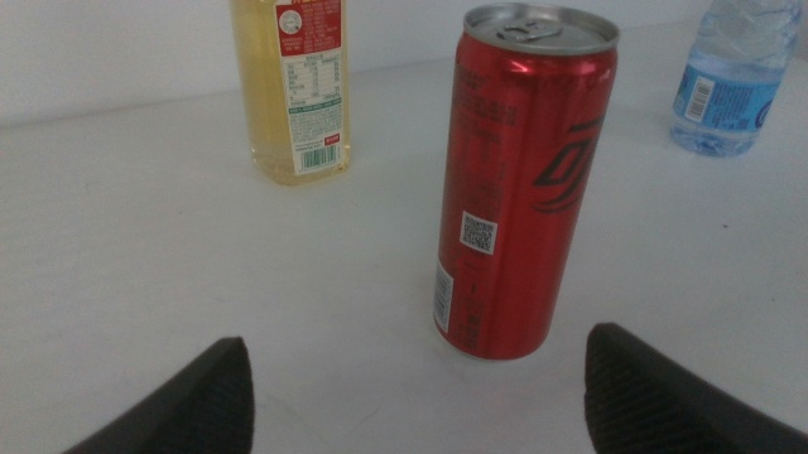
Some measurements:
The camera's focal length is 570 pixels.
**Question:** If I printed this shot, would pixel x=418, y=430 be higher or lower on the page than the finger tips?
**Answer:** Lower.

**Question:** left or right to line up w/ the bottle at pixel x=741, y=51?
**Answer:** Right.

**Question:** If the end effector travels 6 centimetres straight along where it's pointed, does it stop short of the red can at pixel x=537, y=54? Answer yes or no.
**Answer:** Yes.

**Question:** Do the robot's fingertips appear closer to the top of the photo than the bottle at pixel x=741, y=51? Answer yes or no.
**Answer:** No.

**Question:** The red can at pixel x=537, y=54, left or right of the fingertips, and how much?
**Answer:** 3.7 centimetres to the right.

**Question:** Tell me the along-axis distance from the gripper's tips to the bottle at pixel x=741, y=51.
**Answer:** 31.3 centimetres.

